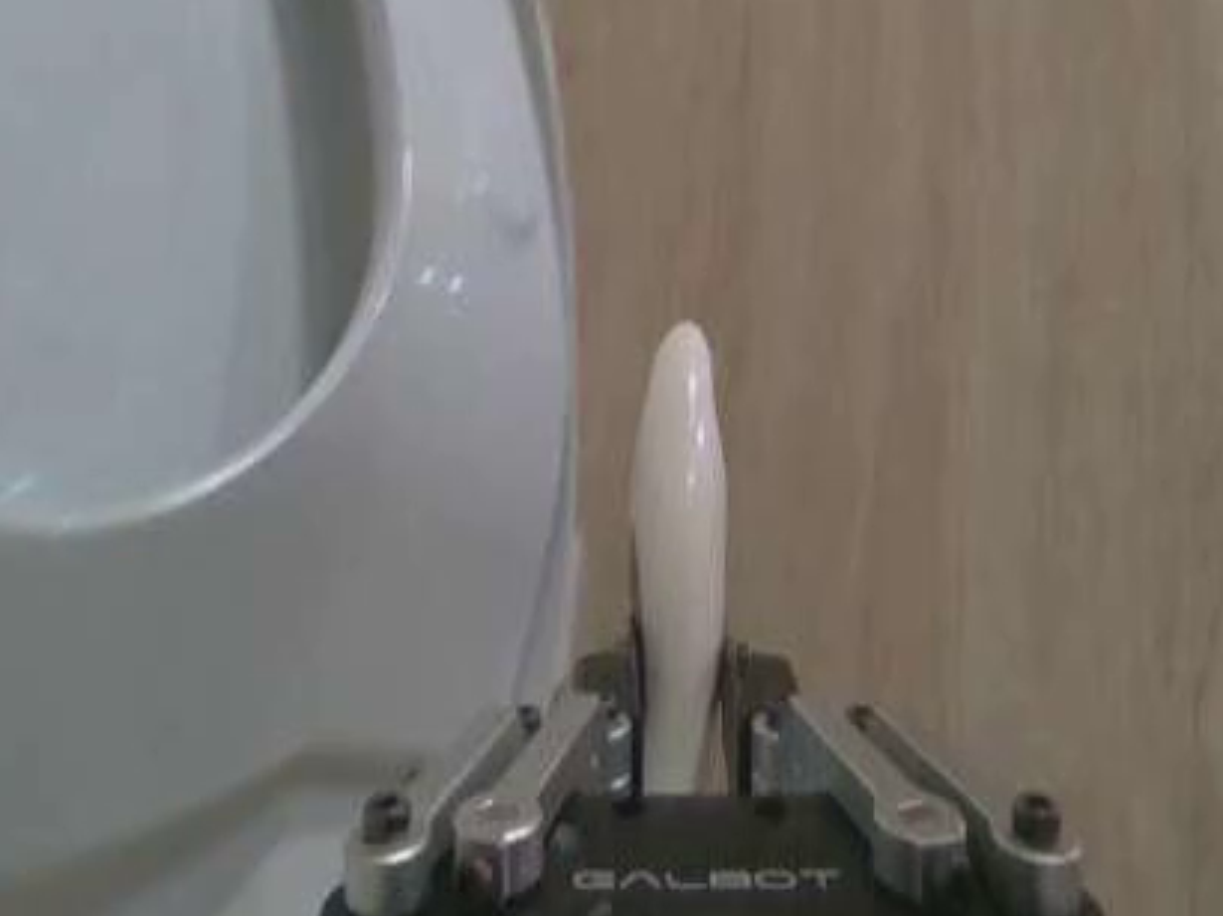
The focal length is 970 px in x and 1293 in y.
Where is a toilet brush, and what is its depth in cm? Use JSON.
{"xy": [681, 514], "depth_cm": 21.4}
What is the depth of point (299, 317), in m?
0.35
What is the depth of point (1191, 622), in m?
0.48
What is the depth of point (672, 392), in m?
0.22
